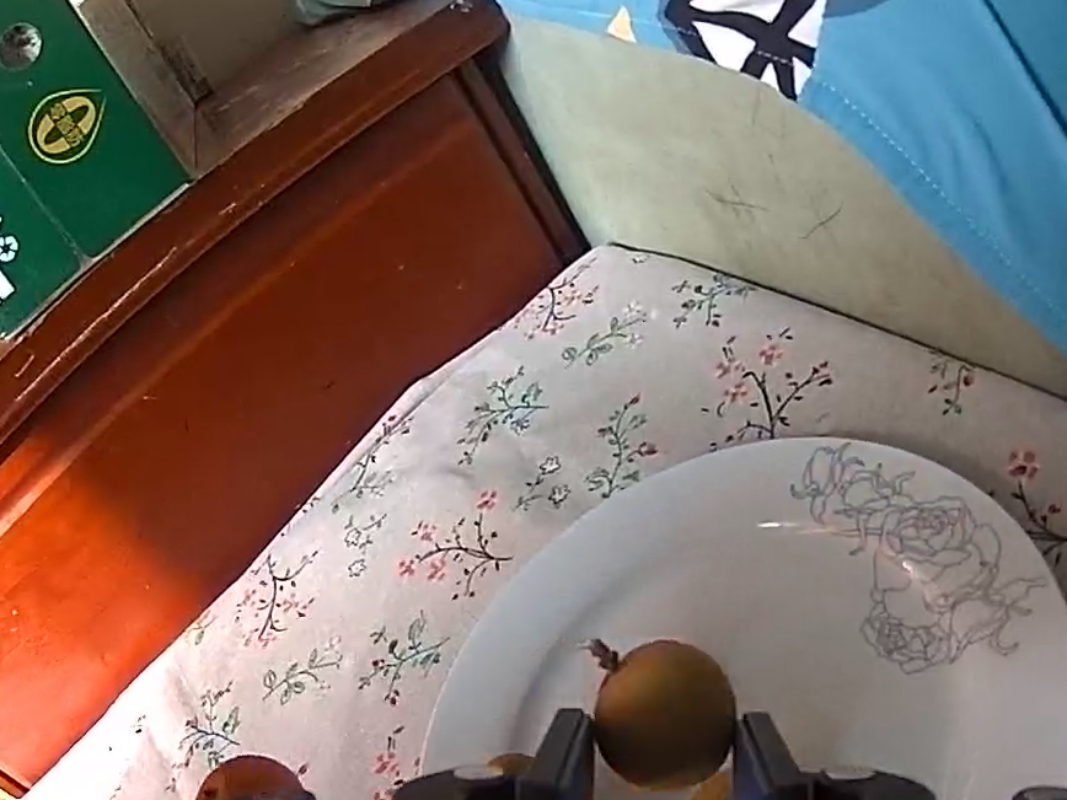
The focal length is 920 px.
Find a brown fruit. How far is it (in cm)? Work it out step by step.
Pixel: (666, 709)
Edge pixels: (661, 640), (661, 788)
Apparent size = 788 − 640 = 148 px
True size ≈ 2.3 cm
Distance from the camera = focal length × true size ÷ apparent size = 920 × 2.3 ÷ 148 = 14.3 cm
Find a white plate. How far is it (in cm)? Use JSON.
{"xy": [870, 603], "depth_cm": 26.8}
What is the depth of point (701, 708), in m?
0.138
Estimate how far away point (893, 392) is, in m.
0.313
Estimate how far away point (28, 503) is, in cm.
36.3
